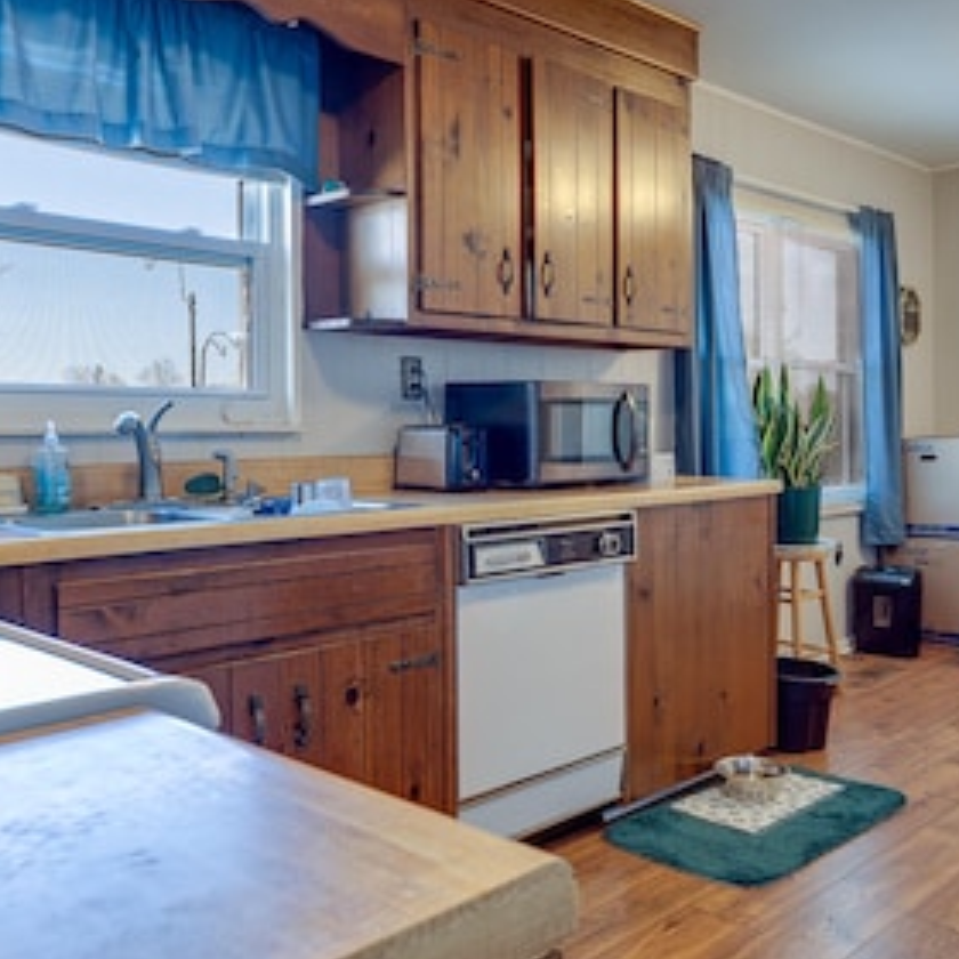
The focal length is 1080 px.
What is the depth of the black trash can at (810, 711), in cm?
366.6
